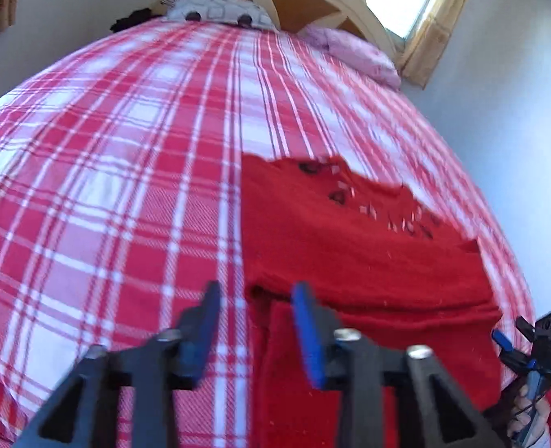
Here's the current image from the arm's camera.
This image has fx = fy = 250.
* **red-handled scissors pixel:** not in frame
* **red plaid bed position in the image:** (x=100, y=200)
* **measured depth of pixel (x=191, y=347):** 69 mm
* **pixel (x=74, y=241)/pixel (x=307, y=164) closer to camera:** pixel (x=74, y=241)
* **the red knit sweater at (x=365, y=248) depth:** 249 mm
